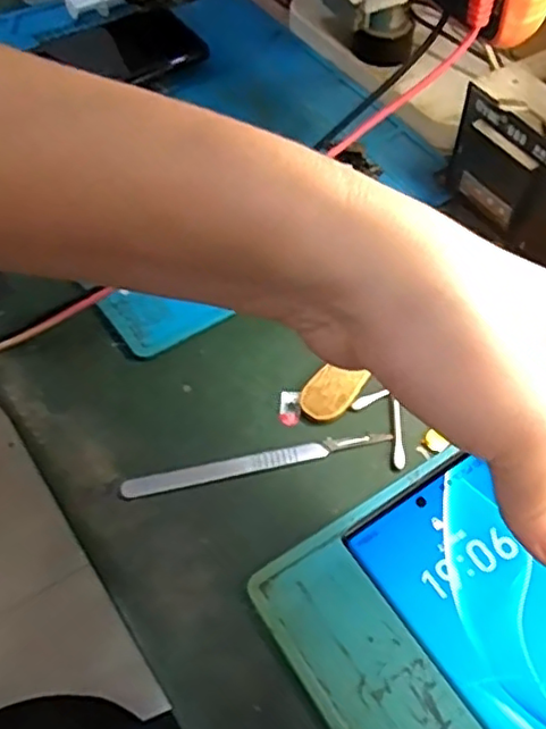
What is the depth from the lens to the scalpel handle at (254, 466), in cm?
33.4
